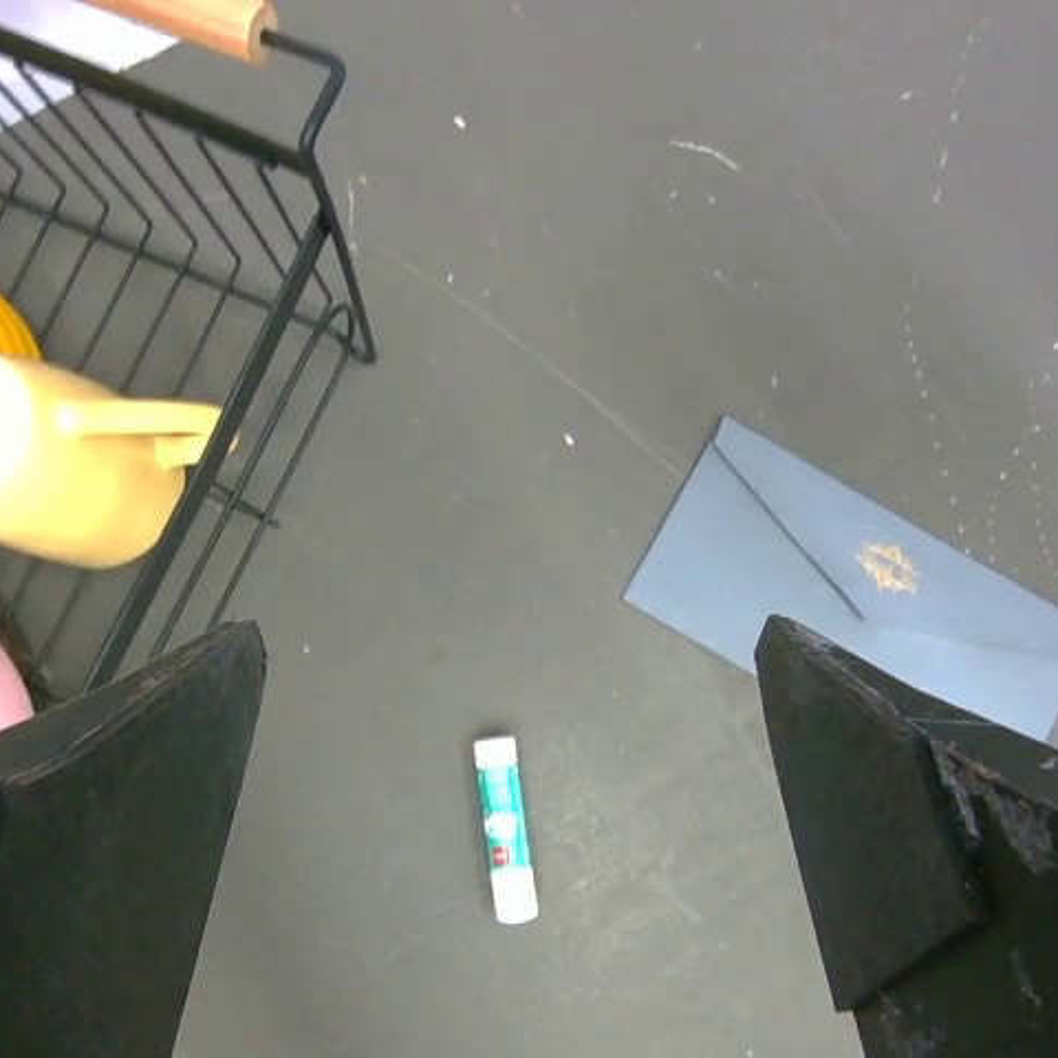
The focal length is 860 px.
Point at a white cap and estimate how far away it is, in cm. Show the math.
Position in the image: (512, 882)
Opposite edges: (514, 867), (514, 924)
Apparent size = 924 − 867 = 57 px
True size ≈ 2.6 cm
Distance from the camera = focal length × true size ÷ apparent size = 860 × 2.6 ÷ 57 = 39.2 cm
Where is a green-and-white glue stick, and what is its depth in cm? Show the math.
Position in the image: (497, 754)
Opposite edges: (493, 739), (518, 923)
Apparent size = √((518 − 493)² + (923 − 739)²) = 186 px
True size ≈ 8.5 cm
Distance from the camera = focal length × true size ÷ apparent size = 860 × 8.5 ÷ 186 = 39.3 cm
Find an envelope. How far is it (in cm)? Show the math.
Position in the image: (761, 538)
Opposite edges: (674, 508), (1053, 725)
Apparent size = √((1053 − 674)² + (725 − 508)²) = 437 px
True size ≈ 22.0 cm
Distance from the camera = focal length × true size ÷ apparent size = 860 × 22.0 ÷ 437 = 43.3 cm
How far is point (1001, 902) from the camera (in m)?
0.075
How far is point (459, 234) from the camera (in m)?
0.460
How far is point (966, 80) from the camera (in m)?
0.481
